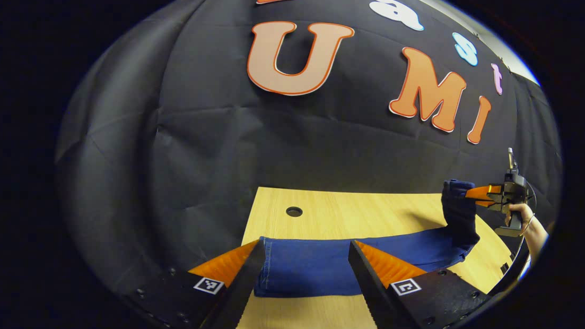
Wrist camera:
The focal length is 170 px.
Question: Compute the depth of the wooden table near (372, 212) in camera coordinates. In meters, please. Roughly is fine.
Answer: 0.54 m

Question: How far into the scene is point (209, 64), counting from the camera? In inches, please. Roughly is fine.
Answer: 15 in

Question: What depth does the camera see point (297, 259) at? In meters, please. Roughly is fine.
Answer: 0.33 m

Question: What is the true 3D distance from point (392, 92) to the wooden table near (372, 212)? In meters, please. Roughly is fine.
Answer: 0.48 m

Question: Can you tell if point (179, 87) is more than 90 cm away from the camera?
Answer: No

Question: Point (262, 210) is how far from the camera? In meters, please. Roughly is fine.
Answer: 0.51 m

